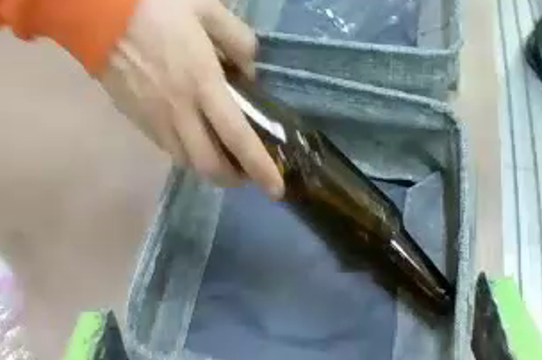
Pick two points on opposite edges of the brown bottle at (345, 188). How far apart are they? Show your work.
True span ≈ 4.6 cm
Endpoints: (321, 213), (361, 172)
Span in pixels = √((361 - 321)² + (213 - 172)²) = 57 px
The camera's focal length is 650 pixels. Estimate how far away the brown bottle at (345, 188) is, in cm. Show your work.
Distance = focal length × true span / span in pixels = 650 × 4.6 / 57 = 52.5 cm
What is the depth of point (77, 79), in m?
0.652
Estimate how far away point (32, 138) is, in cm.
59.5
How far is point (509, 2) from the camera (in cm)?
103.9
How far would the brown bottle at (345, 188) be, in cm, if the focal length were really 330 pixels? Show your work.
Distance = focal length × true span / span in pixels = 330 × 4.6 / 57 = 26.6 cm
